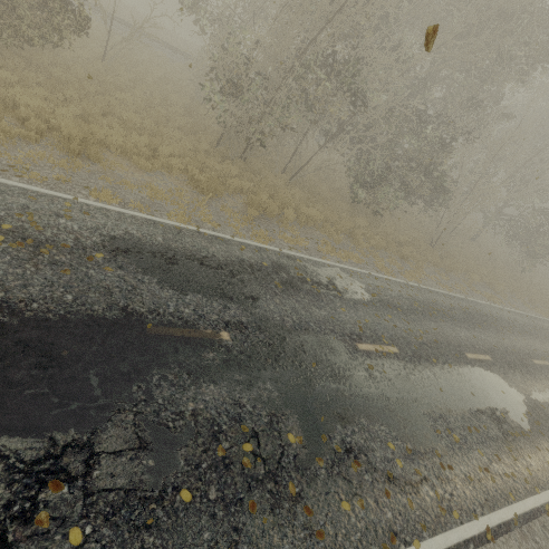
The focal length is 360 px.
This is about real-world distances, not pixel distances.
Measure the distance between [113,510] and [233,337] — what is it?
326cm

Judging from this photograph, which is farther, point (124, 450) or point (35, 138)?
point (35, 138)

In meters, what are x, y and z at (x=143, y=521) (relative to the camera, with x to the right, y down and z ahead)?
(-1.37, 2.56, 3.60)

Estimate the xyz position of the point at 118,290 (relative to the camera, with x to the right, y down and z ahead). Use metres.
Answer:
(-2.61, 0.27, 5.75)

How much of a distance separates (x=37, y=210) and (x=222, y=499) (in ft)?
18.9

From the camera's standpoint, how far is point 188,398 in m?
4.93

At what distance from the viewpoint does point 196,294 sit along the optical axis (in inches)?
267

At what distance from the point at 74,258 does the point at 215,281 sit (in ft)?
9.01

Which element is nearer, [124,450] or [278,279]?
[124,450]

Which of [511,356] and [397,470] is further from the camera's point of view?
[511,356]

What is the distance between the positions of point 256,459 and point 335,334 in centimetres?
401

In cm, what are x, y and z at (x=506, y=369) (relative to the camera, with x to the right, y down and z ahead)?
(741, 308, 1221)

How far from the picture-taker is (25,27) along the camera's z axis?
33.2 feet

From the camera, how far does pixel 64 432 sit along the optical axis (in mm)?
3758

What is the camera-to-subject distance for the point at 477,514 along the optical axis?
6.44 metres

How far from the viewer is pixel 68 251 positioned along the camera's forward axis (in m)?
5.84

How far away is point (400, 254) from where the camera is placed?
17109mm

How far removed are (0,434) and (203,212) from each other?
7417 millimetres

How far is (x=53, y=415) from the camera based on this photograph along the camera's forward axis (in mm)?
3811

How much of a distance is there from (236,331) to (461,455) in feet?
17.0

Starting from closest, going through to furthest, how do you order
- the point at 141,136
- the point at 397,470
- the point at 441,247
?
1. the point at 397,470
2. the point at 141,136
3. the point at 441,247

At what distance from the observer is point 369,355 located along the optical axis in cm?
841

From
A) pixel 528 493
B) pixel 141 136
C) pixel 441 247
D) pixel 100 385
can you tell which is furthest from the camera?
pixel 441 247
